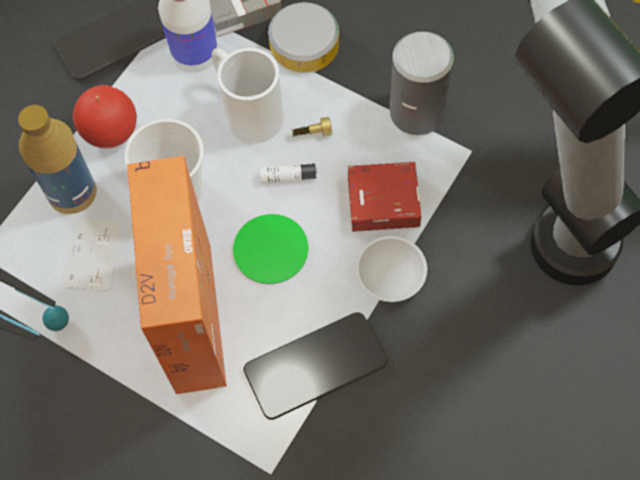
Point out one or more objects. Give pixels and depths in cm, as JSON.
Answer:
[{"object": "can", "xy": [420, 83], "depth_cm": 114.3}]

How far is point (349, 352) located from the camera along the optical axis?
113.0cm

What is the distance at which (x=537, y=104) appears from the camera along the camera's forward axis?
1.263 meters

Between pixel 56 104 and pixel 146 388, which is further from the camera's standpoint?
pixel 56 104

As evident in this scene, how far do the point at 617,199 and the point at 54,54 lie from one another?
70.9 cm

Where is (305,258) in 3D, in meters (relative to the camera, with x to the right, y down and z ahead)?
(-0.016, 0.021, 1.182)

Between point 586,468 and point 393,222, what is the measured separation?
1.092 feet

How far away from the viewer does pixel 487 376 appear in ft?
3.688

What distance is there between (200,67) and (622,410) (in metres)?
0.631

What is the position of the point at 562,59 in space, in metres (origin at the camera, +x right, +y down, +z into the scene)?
(0.174, -0.130, 0.758)

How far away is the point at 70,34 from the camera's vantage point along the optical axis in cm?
131.4

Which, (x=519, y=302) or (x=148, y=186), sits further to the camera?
(x=519, y=302)

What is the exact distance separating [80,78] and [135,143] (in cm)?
18.0

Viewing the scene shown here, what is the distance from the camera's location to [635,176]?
121.9cm

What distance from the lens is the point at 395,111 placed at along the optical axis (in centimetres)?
122.3

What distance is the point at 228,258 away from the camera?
1.189m

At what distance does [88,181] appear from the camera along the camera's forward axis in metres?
1.193
